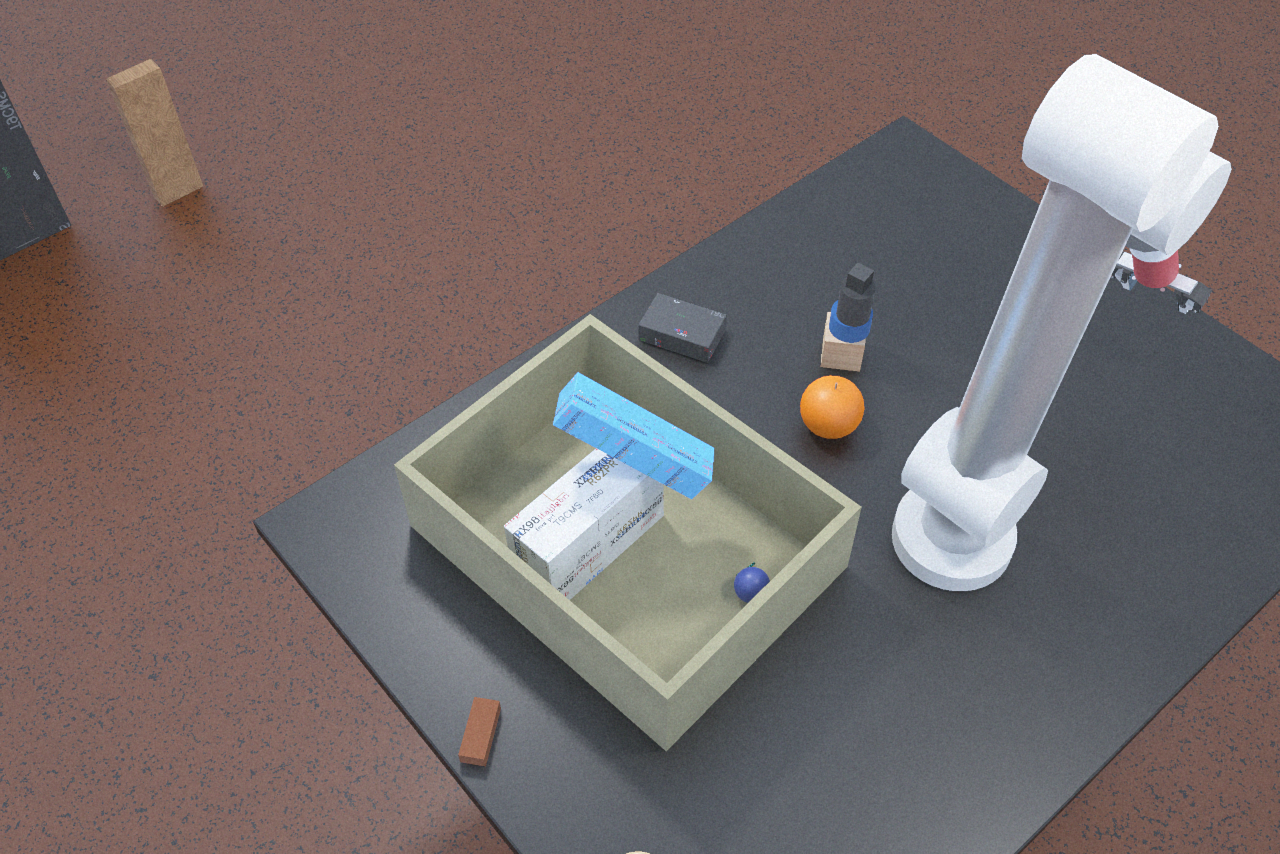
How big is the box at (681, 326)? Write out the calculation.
Physical size: about 10.1 cm
Opposite edges: (645, 315), (719, 339)
Size in pixels = sqrt((719 - 645)^2 + (339 - 315)^2) = 78 px
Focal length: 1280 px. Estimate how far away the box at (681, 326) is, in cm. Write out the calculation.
Distance = focal length * physical size / size in pixels = 1280 * 10.1 / 78 = 165.7 cm
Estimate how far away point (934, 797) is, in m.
1.273
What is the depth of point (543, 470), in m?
1.515
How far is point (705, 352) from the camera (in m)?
1.604
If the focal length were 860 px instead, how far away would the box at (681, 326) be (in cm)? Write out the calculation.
Distance = focal length * physical size / size in pixels = 860 * 10.1 / 78 = 111.4 cm
